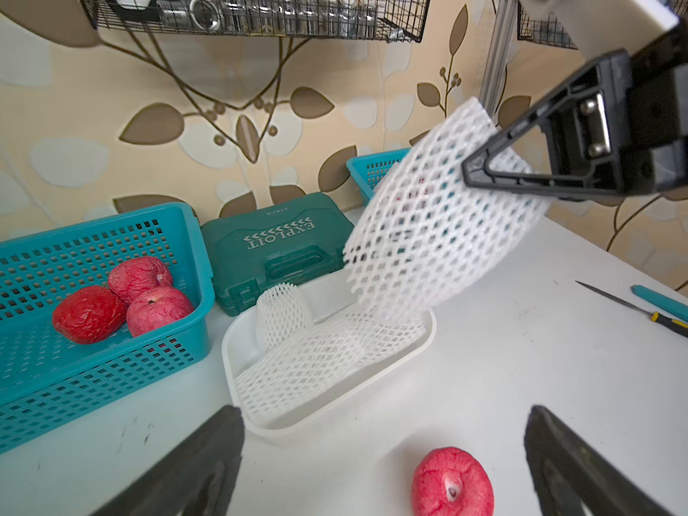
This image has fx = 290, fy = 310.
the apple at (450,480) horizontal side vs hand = right
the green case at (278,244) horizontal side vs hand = left
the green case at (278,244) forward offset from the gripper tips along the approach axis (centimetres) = 37.2
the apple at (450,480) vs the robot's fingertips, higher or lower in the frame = lower
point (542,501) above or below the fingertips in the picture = below
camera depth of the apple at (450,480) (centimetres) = 26.1
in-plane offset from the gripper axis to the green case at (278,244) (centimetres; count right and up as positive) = -17.5, -11.1
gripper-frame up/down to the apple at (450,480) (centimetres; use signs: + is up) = -20.0
